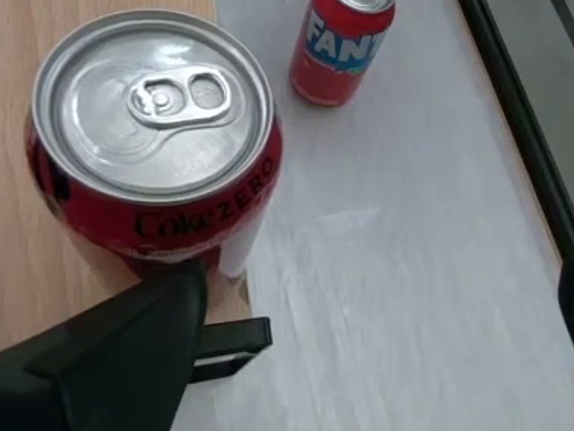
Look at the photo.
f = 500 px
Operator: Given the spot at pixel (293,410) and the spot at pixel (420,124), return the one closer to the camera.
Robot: the spot at pixel (293,410)
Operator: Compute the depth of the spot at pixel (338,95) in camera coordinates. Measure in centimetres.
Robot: 43.5 cm
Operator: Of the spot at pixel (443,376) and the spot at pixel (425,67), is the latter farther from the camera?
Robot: yep
